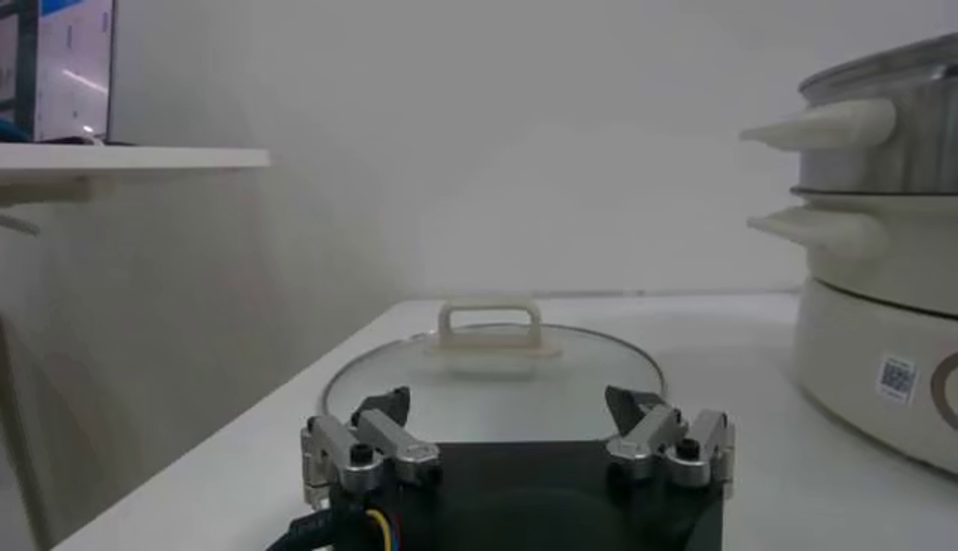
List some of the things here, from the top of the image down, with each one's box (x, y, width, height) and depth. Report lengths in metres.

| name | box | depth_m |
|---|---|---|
| white electric steamer pot | [742, 34, 216, 439] | 0.265 |
| white wall shelf | [0, 144, 271, 42] | 0.323 |
| glass pot lid | [319, 299, 346, 143] | 0.405 |

